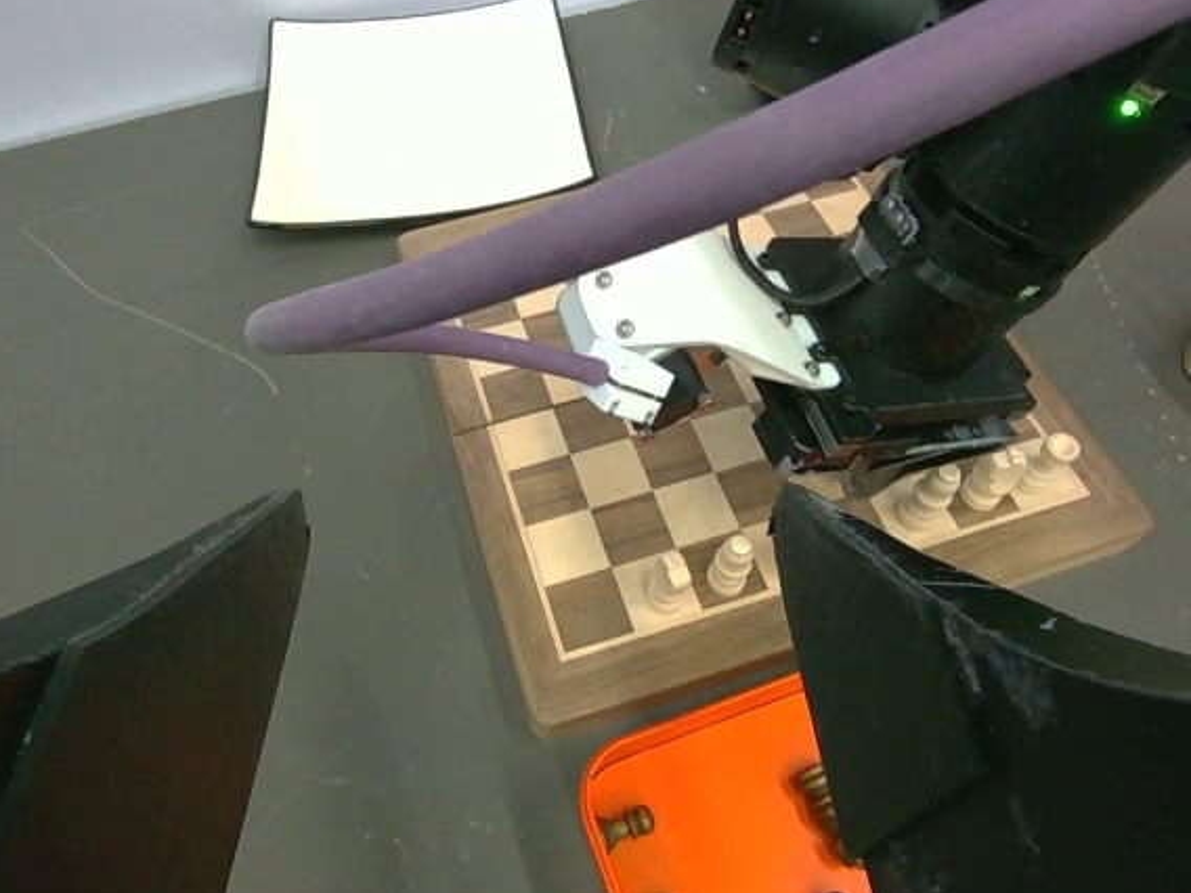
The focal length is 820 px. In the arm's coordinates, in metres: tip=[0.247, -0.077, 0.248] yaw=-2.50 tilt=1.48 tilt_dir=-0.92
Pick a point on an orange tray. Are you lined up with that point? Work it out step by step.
Orange tray: pixel (737, 837)
Going straight down, the gripper lands at: (536, 509)
Gap right in the image ≈ 0.064 m
Gap up in the image ≈ -0.026 m
Image right, in the arm's axes = (cos(yaw), sin(yaw)) = (cos(-2.50), sin(-2.50)) = (-0.801, -0.598)
Image up, in the arm's axes = (-sin(yaw), cos(yaw)) = (0.598, -0.801)
Move = gap right × image right + gap up × image up = 0.064 × (-0.801, -0.598) + (-0.026) × (0.598, -0.801) = (-0.067, -0.017) m
Target = tip + move = (0.247, -0.077) + (-0.067, -0.017) = (0.180, -0.094) m
Length of the move = √((-0.067)² + (-0.017)²) = 0.069 m
Lined up (within 0.02 m)? 0.069 ≥ 0.02, so no
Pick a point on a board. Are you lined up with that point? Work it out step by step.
Board: pixel (577, 502)
Going straight down, the gripper lands at: (536, 509)
Gap right in the image ≈ 0.005 m
Gap up in the image ≈ 0.110 m
Image right, in the arm's axes = (cos(yaw), sin(yaw)) = (cos(-2.50), sin(-2.50)) = (-0.801, -0.598)
Image up, in the arm's axes = (-sin(yaw), cos(yaw)) = (0.598, -0.801)
Move = gap right × image right + gap up × image up = 0.005 × (-0.801, -0.598) + 0.110 × (0.598, -0.801) = (0.062, -0.091) m
Target = tip + move = (0.247, -0.077) + (0.062, -0.091) = (0.309, -0.168) m
Length of the move = √(0.062² + (-0.091)²) = 0.110 m
Lined up (within 0.02 m)? 0.110 ≥ 0.02, so no
